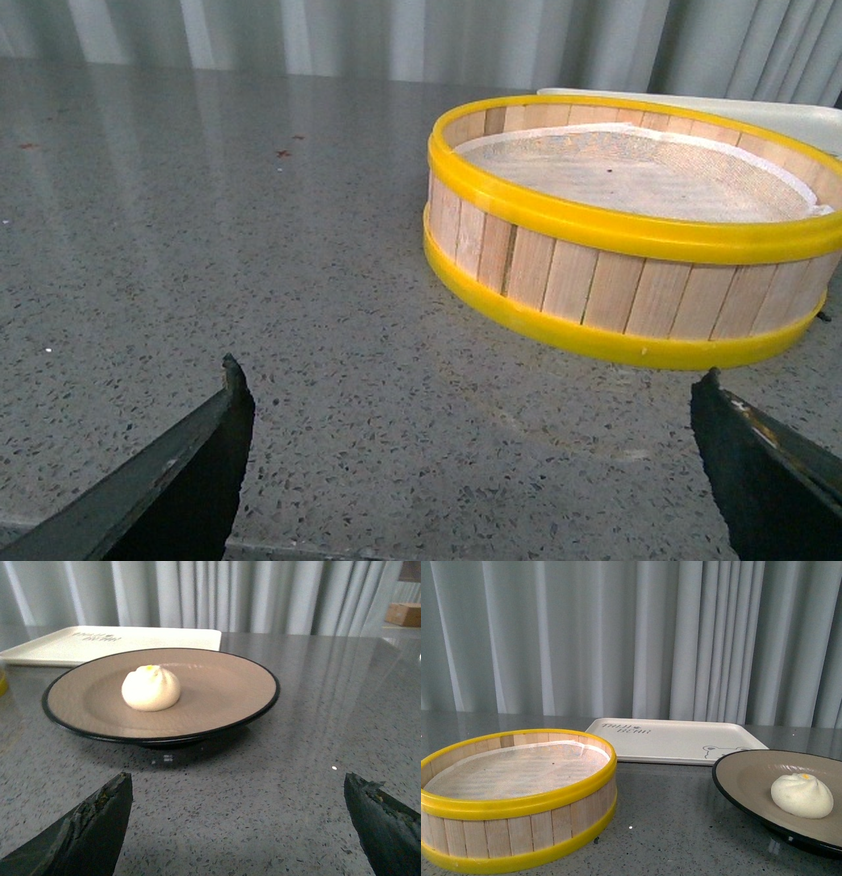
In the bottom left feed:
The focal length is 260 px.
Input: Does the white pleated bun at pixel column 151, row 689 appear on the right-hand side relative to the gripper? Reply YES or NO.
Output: NO
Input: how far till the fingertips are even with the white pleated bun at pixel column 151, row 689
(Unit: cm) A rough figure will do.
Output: 15
